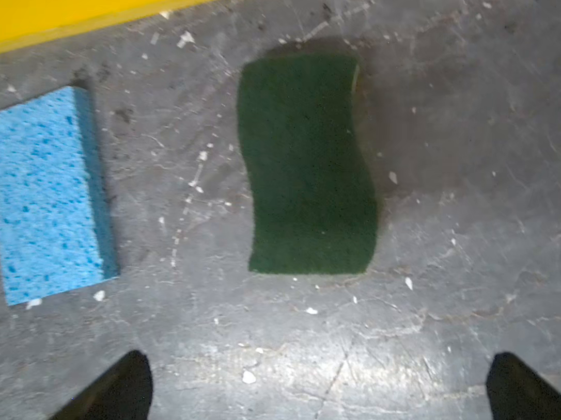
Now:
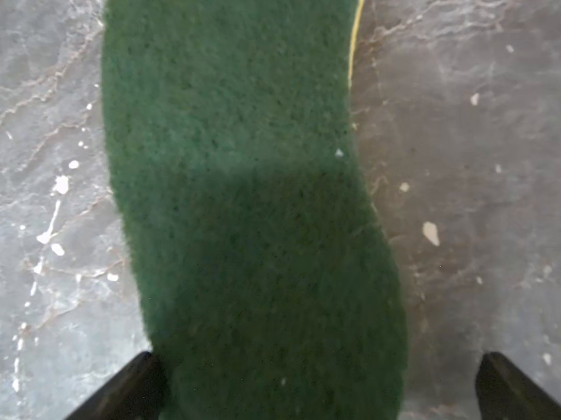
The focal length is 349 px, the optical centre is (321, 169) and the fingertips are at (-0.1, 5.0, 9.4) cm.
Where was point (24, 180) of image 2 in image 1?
[183, 153]
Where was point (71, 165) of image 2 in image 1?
[208, 145]
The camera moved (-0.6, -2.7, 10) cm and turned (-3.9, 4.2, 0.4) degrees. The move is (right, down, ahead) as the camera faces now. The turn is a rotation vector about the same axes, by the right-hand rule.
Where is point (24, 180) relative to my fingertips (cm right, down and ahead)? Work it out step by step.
Match in image 1: (183, 153)
Lens distortion: small
Without the rotation = (183, 153) rotated by (3.9, -4.2, -0.4) degrees = (151, 129)
Parallax in x = 151 - 24 = 127 px
Pixels from centre = 151 - 321 = -170 px
Depth = (focal length × move right - pixels from centre × move ahead) / parallax = (349 × (-0.6) - (-170) × 10) / 127 = (-209.4 - (-1700)) / 127 = 1490.6 / 127 = 11.7 cm
Right of the camera = (x - centre x) × depth / focal length = (24 - 321) × 11.7 / 349 = -10.0 cm
Down from the camera = (y - centre y) × depth / focal length = (180 - 169) × 11.7 / 349 = 0.4 cm
From the fingertips = (right, down, depth) - fingertips = (-10.0, 0.4, 11.7) - (-0.1, 5.0, 9.4) = (-9.9, -4.6, 2.3) cm
Between the fingers? no
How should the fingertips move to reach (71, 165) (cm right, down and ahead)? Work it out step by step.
Match in image 1: (208, 145)
Lens distortion: small
Without the rotation = (208, 145) rotated by (3.9, -4.2, -0.4) degrees = (178, 121)
Parallax in x = 178 - 71 = 107 px
Pixels from centre = 178 - 321 = -143 px
Depth = (focal length × move right - pixels from centre × move ahead) / parallax = (349 × (-0.6) - (-143) × 10) / 107 = (-209.4 - (-1430)) / 107 = 1220.6 / 107 = 11.4 cm
Right of the camera = (x - centre x) × depth / focal length = (71 - 321) × 11.4 / 349 = -8.2 cm
Down from the camera = (y - centre y) × depth / focal length = (165 - 169) × 11.4 / 349 = -0.1 cm
From the fingertips = (right, down, depth) - fingertips = (-8.2, -0.1, 11.4) - (-0.1, 5.0, 9.4) = (-8.1, -5.1, 2.0) cm
Between the fingers? no
